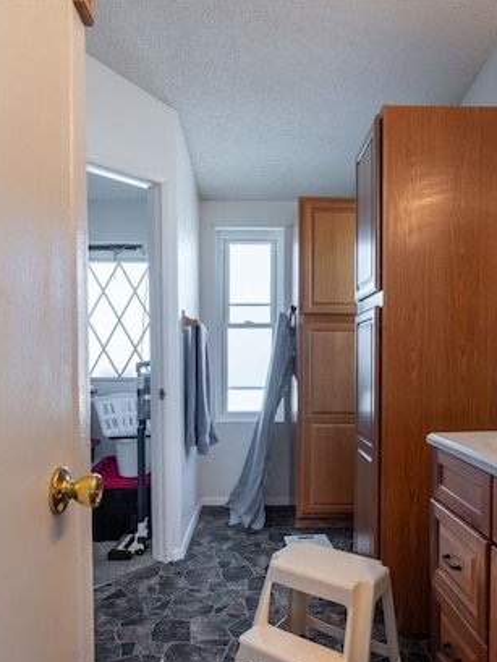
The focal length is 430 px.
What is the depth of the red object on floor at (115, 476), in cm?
276.3
